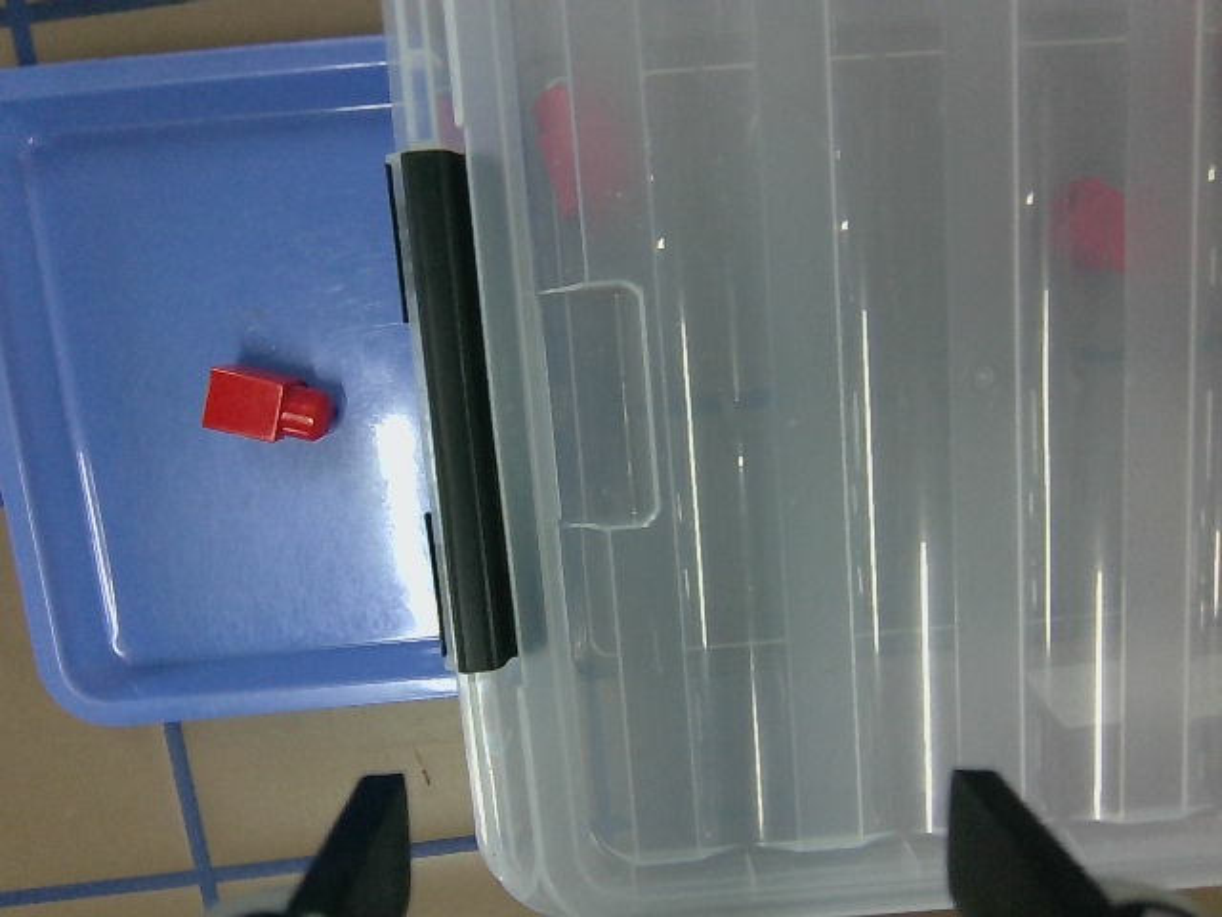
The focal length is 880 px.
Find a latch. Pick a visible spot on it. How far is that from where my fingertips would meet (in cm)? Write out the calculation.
Where the fingertips would meet: pixel (684, 779), depth ≈ 16.0 cm
Latch: pixel (468, 411), depth ≈ 29.8 cm
Ahead = object depth - fingertip depth = 29.8 - 16.0 = 13.8 cm
Right of the fingertips ≈ -6.3 cm
Down from the fingertips ≈ -7.4 cm
Total distance = √(ahead² + right² + down²) = √(13.8² + (-6.3)² + (-7.4)²) = 16.9 cm
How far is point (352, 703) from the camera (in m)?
0.47
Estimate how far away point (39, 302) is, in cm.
45.0
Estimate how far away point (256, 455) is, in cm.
47.0
